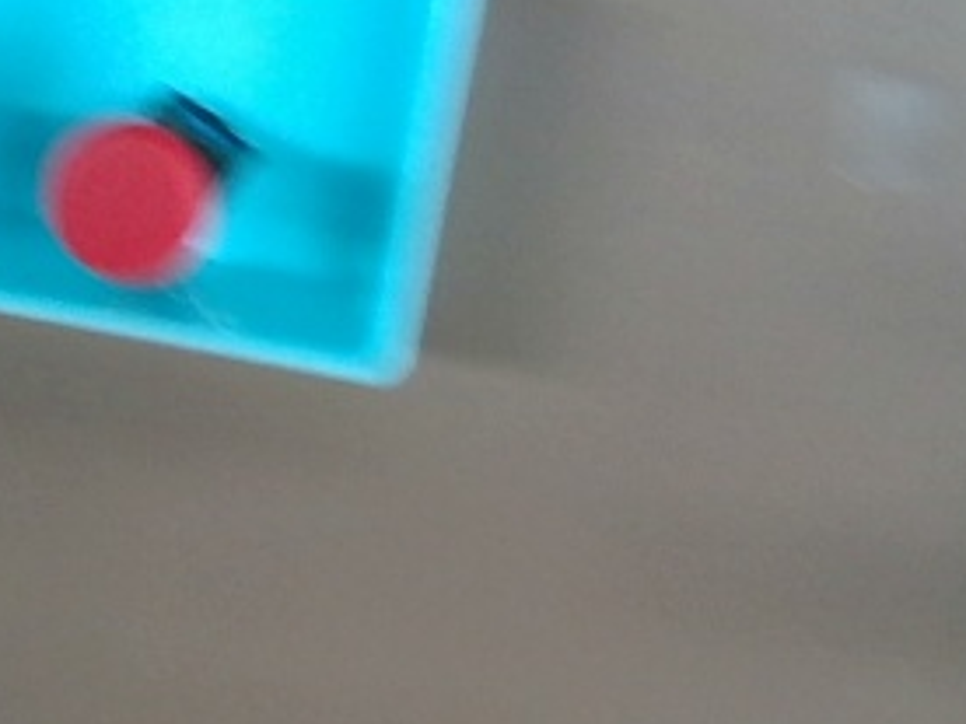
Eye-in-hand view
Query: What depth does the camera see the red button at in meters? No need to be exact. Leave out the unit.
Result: 0.32
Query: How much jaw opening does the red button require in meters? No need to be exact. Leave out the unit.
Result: 0.04
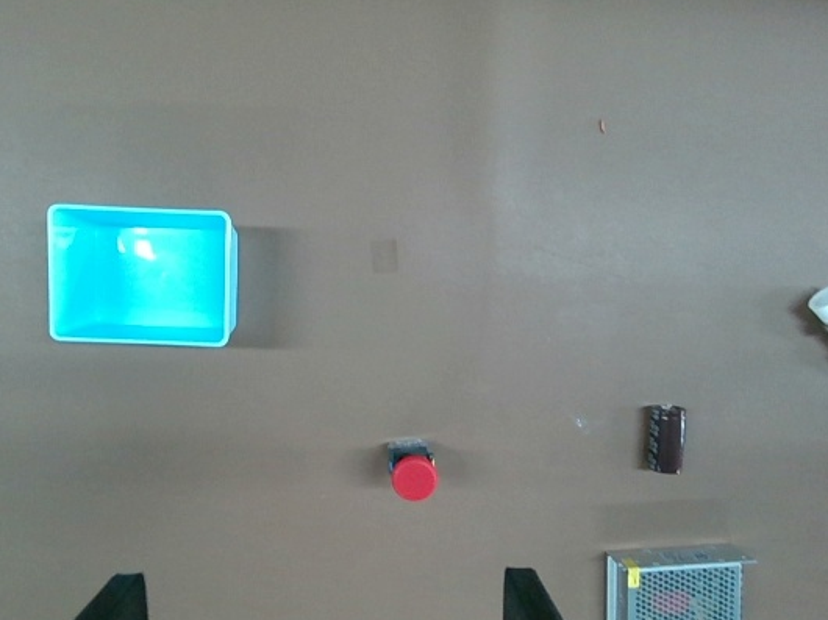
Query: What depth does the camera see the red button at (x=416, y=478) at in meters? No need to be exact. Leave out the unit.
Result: 0.52
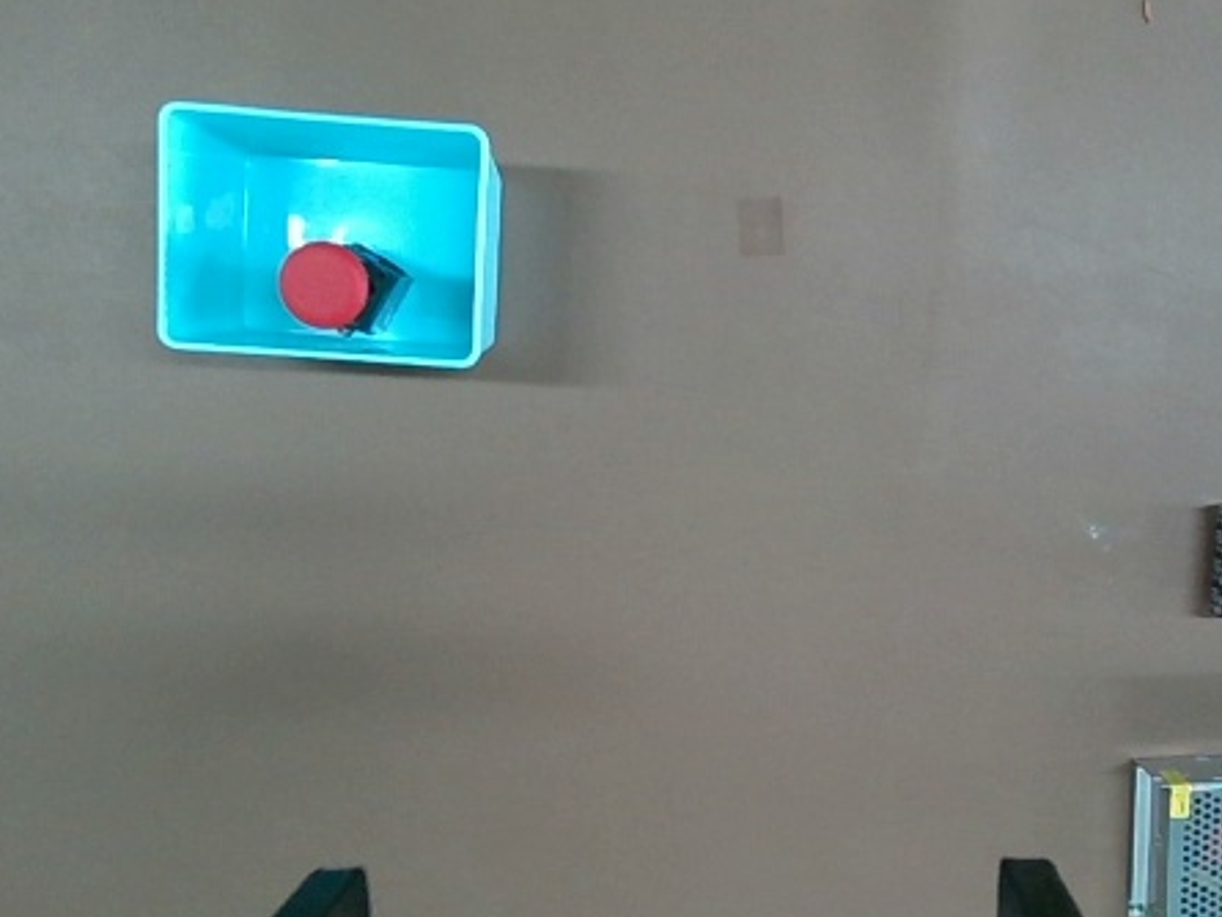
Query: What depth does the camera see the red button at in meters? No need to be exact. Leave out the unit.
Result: 0.47
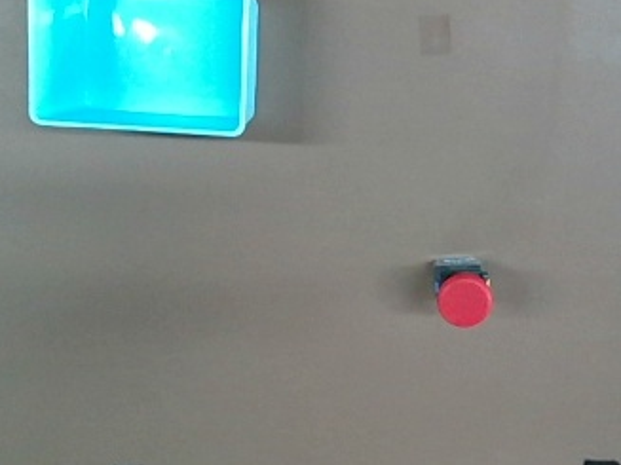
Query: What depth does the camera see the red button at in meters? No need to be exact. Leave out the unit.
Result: 0.52
